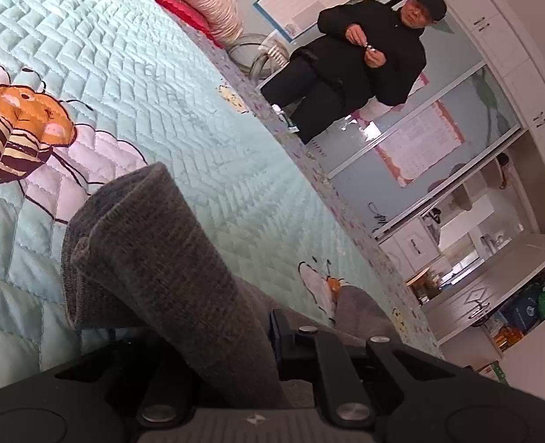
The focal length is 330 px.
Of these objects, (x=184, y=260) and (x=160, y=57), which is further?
(x=160, y=57)

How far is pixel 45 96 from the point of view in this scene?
0.442 feet

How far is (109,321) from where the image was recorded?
0.080m

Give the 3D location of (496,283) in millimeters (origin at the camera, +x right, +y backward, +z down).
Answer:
(1901, -2287, 489)

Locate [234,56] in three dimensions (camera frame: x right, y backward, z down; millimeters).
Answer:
(-245, -2057, -1133)

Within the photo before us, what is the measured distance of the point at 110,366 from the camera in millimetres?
71

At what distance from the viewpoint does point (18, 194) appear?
0.302 ft

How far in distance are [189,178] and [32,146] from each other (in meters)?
0.110

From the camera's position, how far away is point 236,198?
0.251 m

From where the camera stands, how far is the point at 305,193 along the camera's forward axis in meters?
0.543

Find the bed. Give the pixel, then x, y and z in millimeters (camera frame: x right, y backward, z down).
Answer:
(137, 82), at (-111, -241, -117)

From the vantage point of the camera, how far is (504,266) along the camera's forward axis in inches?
94.21

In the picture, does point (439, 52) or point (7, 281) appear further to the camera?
point (439, 52)

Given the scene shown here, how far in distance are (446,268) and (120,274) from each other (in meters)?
3.339

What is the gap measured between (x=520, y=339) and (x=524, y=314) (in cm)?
21.2

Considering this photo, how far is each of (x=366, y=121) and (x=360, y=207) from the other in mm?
585

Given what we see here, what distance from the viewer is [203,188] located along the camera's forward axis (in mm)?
215

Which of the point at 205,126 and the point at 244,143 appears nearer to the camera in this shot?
the point at 205,126
